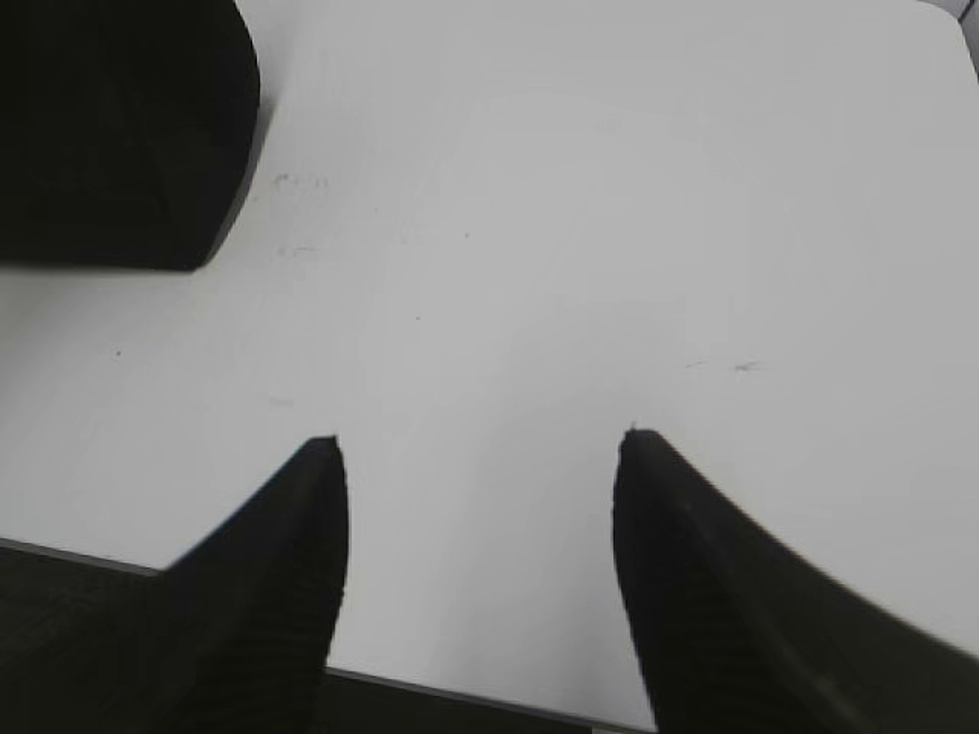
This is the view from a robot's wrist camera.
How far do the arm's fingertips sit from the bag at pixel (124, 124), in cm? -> Approx. 26.1 cm
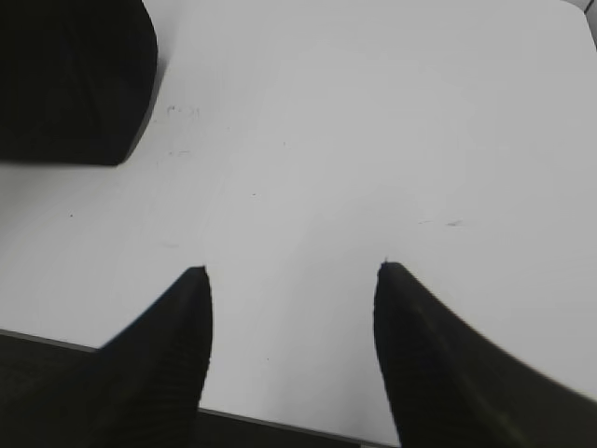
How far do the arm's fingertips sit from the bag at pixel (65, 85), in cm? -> Approx. 26.8 cm
